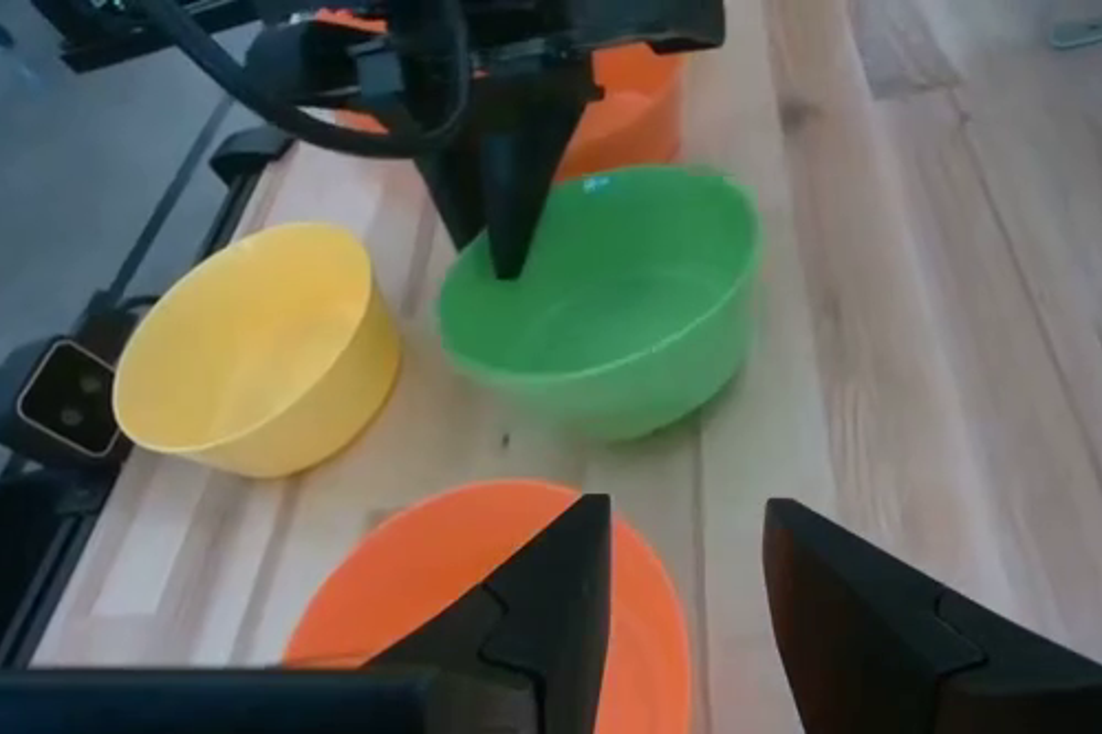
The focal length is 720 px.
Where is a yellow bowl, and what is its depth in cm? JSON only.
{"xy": [261, 355], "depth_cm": 34.7}
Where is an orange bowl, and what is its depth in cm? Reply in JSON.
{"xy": [437, 547], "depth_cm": 22.8}
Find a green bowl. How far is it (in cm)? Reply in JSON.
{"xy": [604, 340], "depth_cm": 28.8}
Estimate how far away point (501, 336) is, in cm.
28.7
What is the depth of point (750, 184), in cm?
32.9
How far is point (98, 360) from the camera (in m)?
0.334
